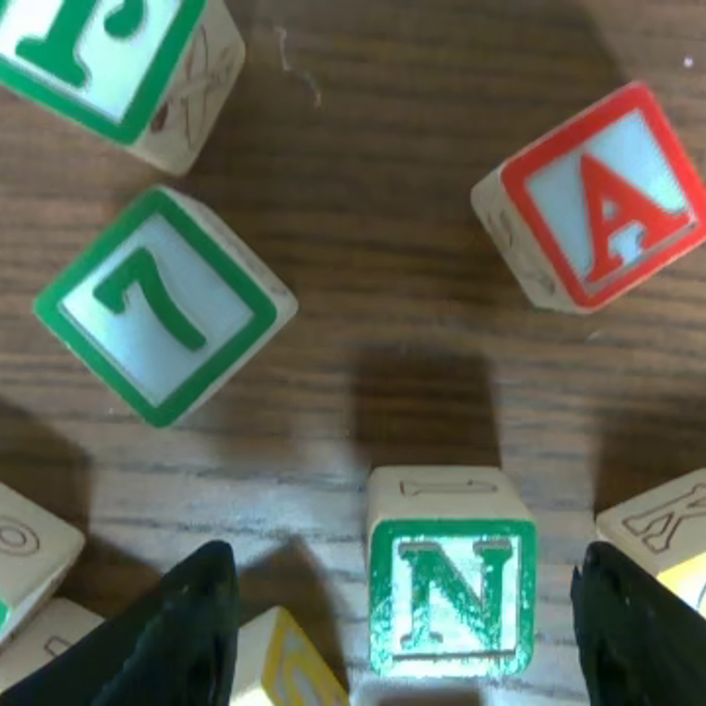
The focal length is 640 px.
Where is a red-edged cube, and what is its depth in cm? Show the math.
Location: (595, 204)
Edges: (550, 131), (643, 279)
Size in the image = sqrt((643 - 550)**2 + (279 - 131)**2) = 175 px
True size ~ 2.9 cm
Depth = focal length * true size / size in the image = 640 * 2.9 / 175 = 10.6 cm
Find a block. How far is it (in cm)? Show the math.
Location: (167, 304)
Edges: (100, 240), (233, 373)
Size in the image = sqrt((233 - 100)**2 + (373 - 240)**2) = 188 px
True size ~ 3.0 cm
Depth = focal length * true size / size in the image = 640 * 3.0 / 188 = 10.2 cm
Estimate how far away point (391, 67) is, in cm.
13.1
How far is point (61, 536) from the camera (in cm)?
13.3
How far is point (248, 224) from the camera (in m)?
0.13
